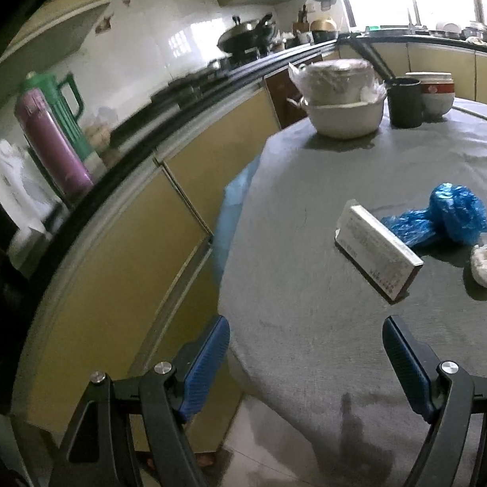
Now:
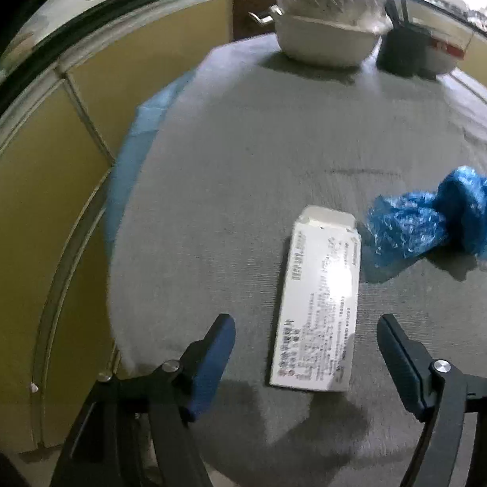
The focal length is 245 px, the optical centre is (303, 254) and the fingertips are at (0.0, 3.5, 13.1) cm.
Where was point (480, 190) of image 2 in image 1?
[450, 195]
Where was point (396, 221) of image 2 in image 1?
[392, 231]
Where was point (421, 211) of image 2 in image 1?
[412, 221]
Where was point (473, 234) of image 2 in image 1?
[452, 227]
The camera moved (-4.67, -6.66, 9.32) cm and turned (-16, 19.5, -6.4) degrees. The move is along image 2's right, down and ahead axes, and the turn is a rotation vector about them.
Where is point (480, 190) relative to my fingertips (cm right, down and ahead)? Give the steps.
Same point in image 1: (450, 195)
Lens distortion: too large to triangulate
Depth by eye ~ 14.2 cm
Right of the camera ~ 13.1 cm
Down from the camera ~ -4.8 cm
From the fingertips = (right, down, depth) - fingertips = (13.1, -4.8, 14.2) - (0.0, 3.5, 13.1) = (13.1, -8.3, 1.1) cm
Between the fingers? no
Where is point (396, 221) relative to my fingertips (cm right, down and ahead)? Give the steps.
Same point in image 1: (392, 231)
Lens distortion: small
Corrected for the turn = (392, 231) rotated by (16, -19.5, 6.4) degrees = (313, 167)
Parallax in x = 313 - 396 = -83 px
Pixels from centre = 313 - 303 = 10 px
Depth = (focal length * move right - pixels from centre * move ahead) / parallax = (245 * (-4.67) - 10 * 9.32) / (-83) = (-1144.15 - 93.2) / (-83) = -1237.35 / (-83) = 14.9 cm
Right of the camera ~ 6.0 cm
Down from the camera ~ -2.2 cm
From the fingertips = (right, down, depth) - fingertips = (6.0, -2.2, 14.9) - (0.0, 3.5, 13.1) = (6.0, -5.7, 1.8) cm
Between the fingers? no
